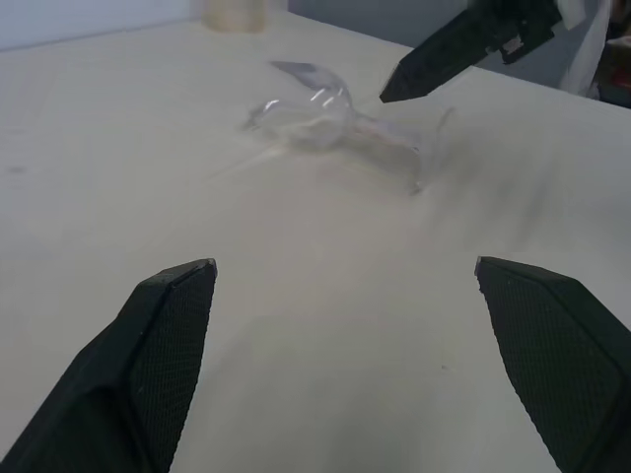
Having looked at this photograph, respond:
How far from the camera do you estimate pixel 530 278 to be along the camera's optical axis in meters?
0.08

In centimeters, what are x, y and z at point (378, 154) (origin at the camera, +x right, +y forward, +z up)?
(5.5, 35.3, 7.6)

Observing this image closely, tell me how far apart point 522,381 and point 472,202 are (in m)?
0.25

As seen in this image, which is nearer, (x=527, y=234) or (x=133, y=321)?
(x=133, y=321)

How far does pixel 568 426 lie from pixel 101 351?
3.19 inches

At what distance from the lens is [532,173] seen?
0.36 m

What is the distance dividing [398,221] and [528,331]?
212 mm

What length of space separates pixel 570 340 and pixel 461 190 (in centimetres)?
27.4

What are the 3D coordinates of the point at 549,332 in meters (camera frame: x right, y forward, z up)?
(0.044, 0.073, -0.018)

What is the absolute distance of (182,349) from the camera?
7.7 cm

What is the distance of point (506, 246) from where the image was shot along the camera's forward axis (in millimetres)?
277

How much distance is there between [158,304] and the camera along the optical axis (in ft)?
0.23

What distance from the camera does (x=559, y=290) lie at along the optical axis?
7.4 cm

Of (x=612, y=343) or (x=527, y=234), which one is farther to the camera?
(x=527, y=234)

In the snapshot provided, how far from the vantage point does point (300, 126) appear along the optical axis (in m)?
0.37

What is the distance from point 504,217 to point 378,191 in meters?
0.10

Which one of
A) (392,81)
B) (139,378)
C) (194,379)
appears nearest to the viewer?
(139,378)

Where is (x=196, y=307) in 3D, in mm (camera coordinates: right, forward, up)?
(-27, 87, -16)

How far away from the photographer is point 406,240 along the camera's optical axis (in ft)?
0.90

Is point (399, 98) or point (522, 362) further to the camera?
point (399, 98)

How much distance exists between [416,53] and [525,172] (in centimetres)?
18.3

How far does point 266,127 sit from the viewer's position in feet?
1.23

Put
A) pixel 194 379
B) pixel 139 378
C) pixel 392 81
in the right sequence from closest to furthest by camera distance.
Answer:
pixel 139 378
pixel 194 379
pixel 392 81
